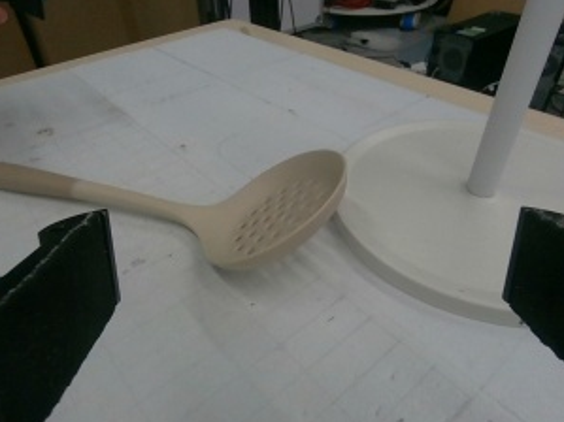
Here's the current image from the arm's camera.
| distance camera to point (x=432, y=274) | 22.8 centimetres. |
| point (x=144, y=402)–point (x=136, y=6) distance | 195.2 centimetres. |
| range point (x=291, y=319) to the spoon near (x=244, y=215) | 8.6 centimetres. |
